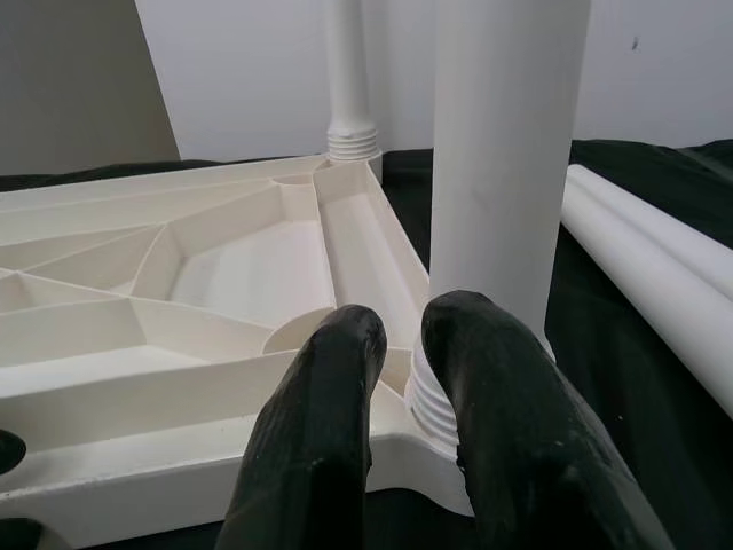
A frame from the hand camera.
Of point (473, 209) and point (340, 313), the one sitting further away is point (473, 209).
In this image, the depth of point (196, 230) is roughly 0.360 m.
From the viewpoint of this photo, point (529, 64) is 0.109 m away.
